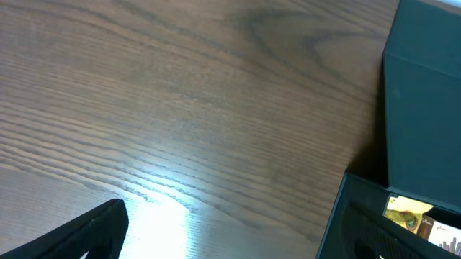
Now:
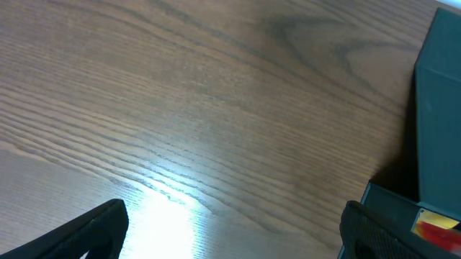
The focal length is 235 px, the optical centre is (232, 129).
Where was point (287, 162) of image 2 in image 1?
[263, 156]
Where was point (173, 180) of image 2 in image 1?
[150, 181]
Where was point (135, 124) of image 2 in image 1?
[107, 126]
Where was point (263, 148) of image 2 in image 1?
[238, 144]
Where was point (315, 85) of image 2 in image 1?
[285, 78]
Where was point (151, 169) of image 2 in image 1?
[126, 171]
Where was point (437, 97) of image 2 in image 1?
[405, 84]
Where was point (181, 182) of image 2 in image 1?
[157, 182]
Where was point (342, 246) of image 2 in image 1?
[322, 236]
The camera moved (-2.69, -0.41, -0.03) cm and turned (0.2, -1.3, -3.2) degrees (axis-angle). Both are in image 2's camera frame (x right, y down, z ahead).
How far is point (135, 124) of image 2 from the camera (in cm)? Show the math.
Match in image 1: (107, 126)
Lens distortion: small
Without the rotation = (107, 126) rotated by (-0.2, 1.3, 3.2) degrees = (114, 120)
Disparity in x = 114 − 135 = -21 px
Pixels from centre = 114 − 232 = -118 px
Depth = (focal length × move right − pixels from centre × move ahead) ÷ disparity = (235 × (-2.69) − (-118) × (-0.03)) ÷ (-21) = (-632.15 − 3.54) ÷ (-21) = -635.69 ÷ (-21) = 30.3 cm
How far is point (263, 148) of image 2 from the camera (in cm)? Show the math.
Match in image 1: (238, 144)
Lens distortion: small
Without the rotation = (238, 144) rotated by (-0.2, 1.3, 3.2) degrees = (242, 145)
Disparity in x = 242 − 263 = -21 px
Pixels from centre = 242 − 232 = 10 px
Depth = (focal length × move right − pixels from centre × move ahead) ÷ disparity = (235 × (-2.69) − 10 × (-0.03)) ÷ (-21) = (-632.15 − (-0.3)) ÷ (-21) = -631.85 ÷ (-21) = 30.1 cm
